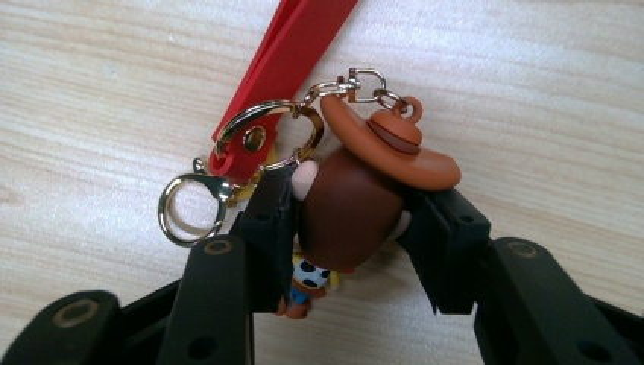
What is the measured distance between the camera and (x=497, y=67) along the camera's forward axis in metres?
0.10

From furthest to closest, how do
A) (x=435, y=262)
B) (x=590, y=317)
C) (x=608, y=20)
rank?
(x=608, y=20)
(x=435, y=262)
(x=590, y=317)

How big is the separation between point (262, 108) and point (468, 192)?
73 mm

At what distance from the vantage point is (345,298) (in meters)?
0.11

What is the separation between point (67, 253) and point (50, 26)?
73mm

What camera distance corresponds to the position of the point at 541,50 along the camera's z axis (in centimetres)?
10.3

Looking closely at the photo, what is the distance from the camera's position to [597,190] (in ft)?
0.35

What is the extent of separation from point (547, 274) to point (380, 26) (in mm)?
81

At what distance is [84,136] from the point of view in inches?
4.21

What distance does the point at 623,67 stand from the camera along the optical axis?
10.3 cm

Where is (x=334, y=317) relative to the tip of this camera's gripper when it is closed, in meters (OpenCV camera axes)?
(-0.004, 0.040, 0.002)

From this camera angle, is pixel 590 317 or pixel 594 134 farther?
pixel 594 134

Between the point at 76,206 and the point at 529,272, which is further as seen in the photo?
the point at 76,206

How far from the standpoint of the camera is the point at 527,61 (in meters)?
0.10

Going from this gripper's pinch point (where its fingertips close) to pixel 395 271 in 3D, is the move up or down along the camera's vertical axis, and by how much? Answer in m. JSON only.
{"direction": "down", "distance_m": 0.024}

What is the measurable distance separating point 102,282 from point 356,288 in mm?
87

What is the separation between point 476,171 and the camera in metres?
0.11

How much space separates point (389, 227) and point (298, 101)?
0.156ft

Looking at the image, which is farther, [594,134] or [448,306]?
[594,134]

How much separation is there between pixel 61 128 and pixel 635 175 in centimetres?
18.8

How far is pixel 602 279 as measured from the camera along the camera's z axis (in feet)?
0.37

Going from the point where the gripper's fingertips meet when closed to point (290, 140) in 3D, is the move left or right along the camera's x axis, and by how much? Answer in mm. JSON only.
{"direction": "left", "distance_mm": 17}

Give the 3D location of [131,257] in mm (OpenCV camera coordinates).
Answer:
(-64, 26, 111)

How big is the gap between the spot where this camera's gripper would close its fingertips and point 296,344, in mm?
53

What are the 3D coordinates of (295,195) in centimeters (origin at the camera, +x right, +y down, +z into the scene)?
(-0.7, 0.3, 8.6)

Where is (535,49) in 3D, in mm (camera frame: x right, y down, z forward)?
(67, -42, 103)

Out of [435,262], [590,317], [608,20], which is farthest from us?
[608,20]
